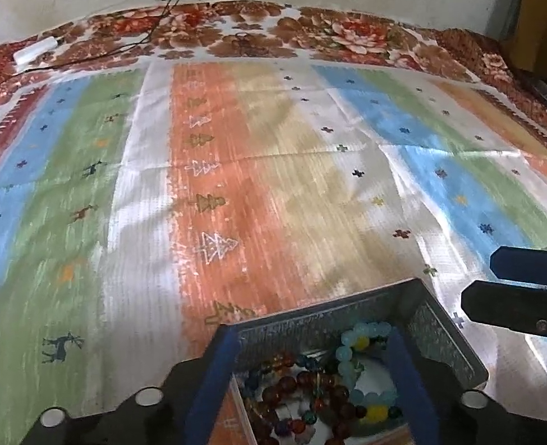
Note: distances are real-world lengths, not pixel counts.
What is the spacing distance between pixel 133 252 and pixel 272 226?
0.456ft

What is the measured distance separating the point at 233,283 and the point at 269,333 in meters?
0.096

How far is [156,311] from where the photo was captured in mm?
257

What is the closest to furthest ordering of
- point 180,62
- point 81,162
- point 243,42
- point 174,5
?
1. point 81,162
2. point 180,62
3. point 243,42
4. point 174,5

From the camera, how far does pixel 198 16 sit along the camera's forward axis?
898 millimetres

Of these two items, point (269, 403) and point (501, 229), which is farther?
point (501, 229)

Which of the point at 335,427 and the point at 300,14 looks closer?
the point at 335,427

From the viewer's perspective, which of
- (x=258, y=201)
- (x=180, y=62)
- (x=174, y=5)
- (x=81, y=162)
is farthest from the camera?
(x=174, y=5)

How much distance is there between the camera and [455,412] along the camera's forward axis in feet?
0.207

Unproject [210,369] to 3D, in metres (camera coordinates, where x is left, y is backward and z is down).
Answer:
(0.019, -0.091, 0.041)

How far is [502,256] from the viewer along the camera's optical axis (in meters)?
0.155

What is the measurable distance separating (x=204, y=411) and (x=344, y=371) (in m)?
0.166

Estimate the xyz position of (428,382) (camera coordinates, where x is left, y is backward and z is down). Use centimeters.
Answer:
(-3.9, -7.5, 4.1)

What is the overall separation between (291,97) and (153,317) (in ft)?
1.535

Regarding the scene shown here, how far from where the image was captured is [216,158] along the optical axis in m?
0.432

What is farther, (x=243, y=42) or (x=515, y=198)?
(x=243, y=42)

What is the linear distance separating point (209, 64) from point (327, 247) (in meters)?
0.562

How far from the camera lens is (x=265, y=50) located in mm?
809

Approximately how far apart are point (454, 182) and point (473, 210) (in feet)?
0.196

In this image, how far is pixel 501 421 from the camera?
55 mm

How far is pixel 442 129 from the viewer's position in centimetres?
57.6

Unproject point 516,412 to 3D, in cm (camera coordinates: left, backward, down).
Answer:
(-19.2, -19.3, 15.1)

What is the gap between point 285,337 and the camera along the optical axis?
0.212 metres
